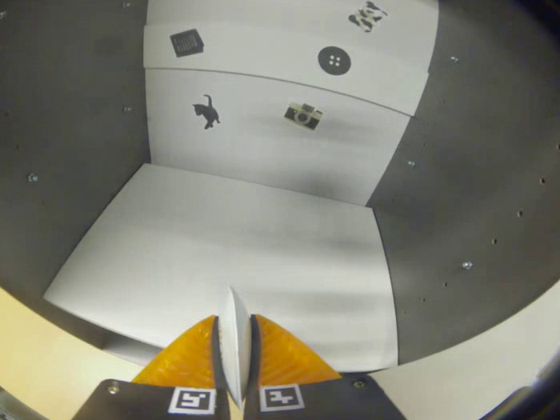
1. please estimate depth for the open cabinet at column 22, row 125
0.102 metres
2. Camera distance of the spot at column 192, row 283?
0.200 metres
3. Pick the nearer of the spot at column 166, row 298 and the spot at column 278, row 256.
the spot at column 166, row 298
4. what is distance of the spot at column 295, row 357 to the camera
0.097 metres
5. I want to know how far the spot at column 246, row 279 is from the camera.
0.217 metres
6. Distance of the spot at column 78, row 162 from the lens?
0.179 metres
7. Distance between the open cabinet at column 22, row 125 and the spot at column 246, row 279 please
0.228 metres
